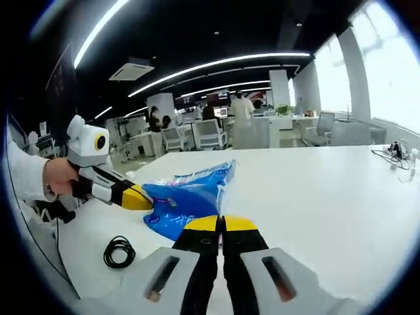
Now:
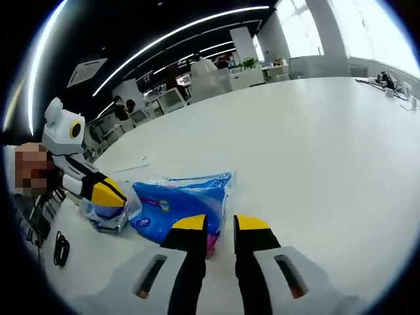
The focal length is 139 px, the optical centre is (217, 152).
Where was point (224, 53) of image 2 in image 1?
[259, 90]
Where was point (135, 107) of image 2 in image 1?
[170, 125]
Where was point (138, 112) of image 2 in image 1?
[172, 130]
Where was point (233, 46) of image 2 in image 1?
[269, 85]
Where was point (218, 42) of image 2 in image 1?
[256, 79]
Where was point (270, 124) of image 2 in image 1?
[307, 193]
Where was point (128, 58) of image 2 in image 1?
[172, 73]
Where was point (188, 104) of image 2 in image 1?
[221, 137]
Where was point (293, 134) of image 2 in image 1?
[318, 203]
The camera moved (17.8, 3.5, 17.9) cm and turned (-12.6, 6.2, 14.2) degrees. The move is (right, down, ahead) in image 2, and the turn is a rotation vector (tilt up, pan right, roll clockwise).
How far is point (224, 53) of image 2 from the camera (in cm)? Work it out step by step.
In image 1: (259, 90)
Lens distortion: too large to triangulate
Depth ≈ 443.2 cm
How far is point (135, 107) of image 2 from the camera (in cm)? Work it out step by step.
In image 1: (170, 125)
Lens distortion: too large to triangulate
Depth ≈ 243.4 cm
